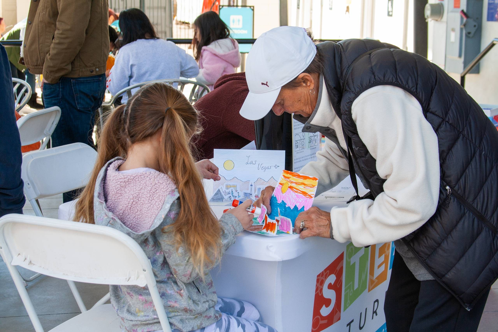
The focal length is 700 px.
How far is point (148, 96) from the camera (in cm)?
189.0
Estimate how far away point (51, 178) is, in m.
2.473
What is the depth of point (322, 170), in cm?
220.9
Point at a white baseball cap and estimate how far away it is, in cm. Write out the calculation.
Position in the image: (274, 67)
Edge pixels: (243, 116), (299, 27)
Size in the image = sqrt((299 - 243)**2 + (116 - 27)**2) = 105 px
Actual size ~ 28.0 cm
Distance from the camera = focal length * actual size / size in the image = 700 * 28.0 / 105 = 186.7 cm
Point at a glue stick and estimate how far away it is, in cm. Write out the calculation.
Position in the image: (249, 209)
Edge pixels: (231, 202), (260, 212)
Size in the image = sqrt((260 - 231)**2 + (212 - 202)**2) = 31 px
Actual size ~ 8.6 cm
Distance from the camera = focal length * actual size / size in the image = 700 * 8.6 / 31 = 194.2 cm
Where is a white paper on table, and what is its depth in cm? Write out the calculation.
Position in the image: (245, 173)
Edge pixels: (212, 186), (284, 158)
Size in the image = sqrt((284 - 212)**2 + (186 - 158)**2) = 77 px
Actual size ~ 24.7 cm
Distance from the camera = focal length * actual size / size in the image = 700 * 24.7 / 77 = 224.5 cm
